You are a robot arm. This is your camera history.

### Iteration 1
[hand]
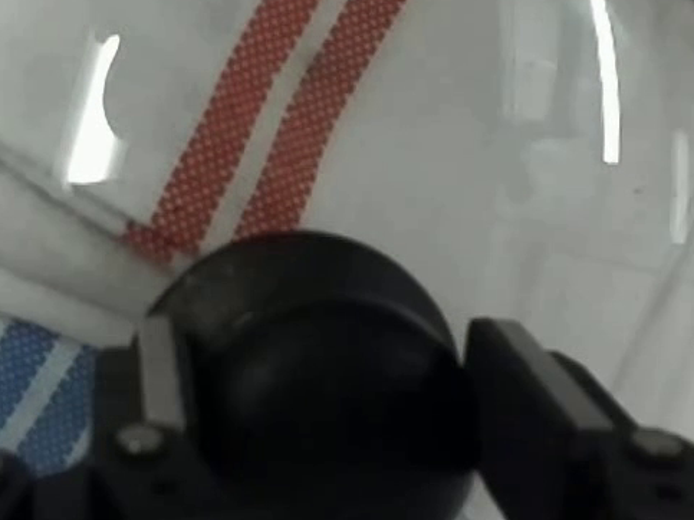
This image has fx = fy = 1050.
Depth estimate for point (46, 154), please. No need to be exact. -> 7in, roughly.
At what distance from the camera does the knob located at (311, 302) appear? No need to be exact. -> The depth is 6in.

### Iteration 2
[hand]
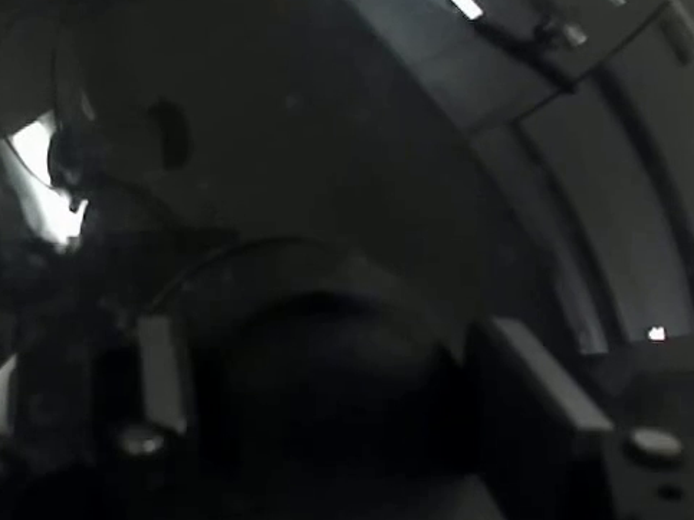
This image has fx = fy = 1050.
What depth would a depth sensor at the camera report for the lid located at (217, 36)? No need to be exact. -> 8in.
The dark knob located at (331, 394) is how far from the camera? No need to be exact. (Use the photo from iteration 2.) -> Roughly 6in from the viewpoint.

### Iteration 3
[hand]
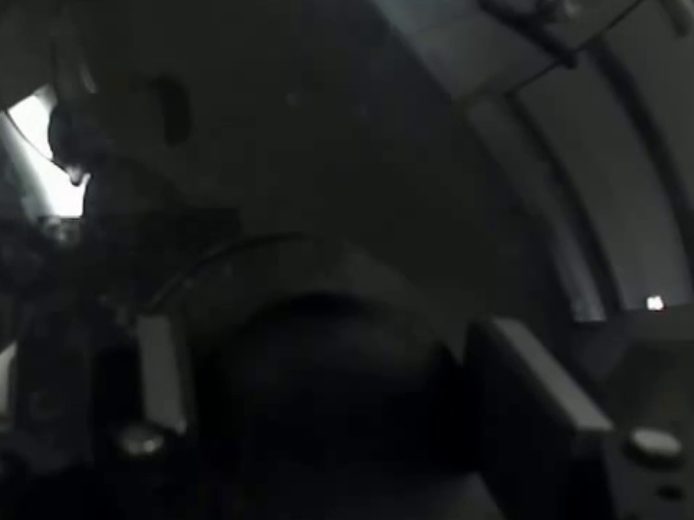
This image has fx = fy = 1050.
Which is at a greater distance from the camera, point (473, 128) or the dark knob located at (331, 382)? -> Point (473, 128) is the more distant one.
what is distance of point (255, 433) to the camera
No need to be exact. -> 6in.

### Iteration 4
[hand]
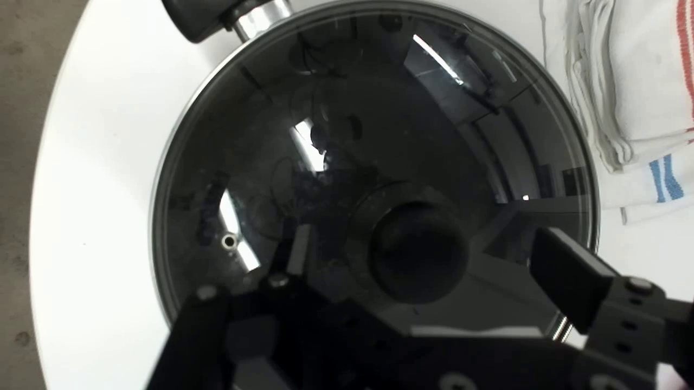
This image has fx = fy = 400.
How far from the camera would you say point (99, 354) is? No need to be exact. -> 12in from the camera.
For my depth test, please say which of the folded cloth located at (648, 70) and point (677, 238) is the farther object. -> Probably point (677, 238).
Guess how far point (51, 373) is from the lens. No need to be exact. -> I'd estimate 12in.
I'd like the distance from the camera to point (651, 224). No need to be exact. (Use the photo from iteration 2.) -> The camera is 9in from point (651, 224).
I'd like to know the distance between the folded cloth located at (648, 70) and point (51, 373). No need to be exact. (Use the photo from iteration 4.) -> ~20in
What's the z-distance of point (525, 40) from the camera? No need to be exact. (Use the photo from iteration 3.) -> Roughly 9in from the viewpoint.
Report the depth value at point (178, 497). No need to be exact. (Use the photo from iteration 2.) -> Close to 4in.
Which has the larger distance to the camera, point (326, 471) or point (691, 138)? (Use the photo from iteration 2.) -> I'd go with point (691, 138).
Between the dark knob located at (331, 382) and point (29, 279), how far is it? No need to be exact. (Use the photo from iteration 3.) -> Just about 3in.
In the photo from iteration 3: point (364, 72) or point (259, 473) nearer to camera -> I'd say point (259, 473).
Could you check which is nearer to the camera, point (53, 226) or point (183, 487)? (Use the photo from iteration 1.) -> Point (183, 487), it seems.
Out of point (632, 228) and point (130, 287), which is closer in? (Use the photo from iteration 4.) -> It looks like point (130, 287) is nearer.
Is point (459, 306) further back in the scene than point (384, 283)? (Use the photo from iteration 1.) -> yes
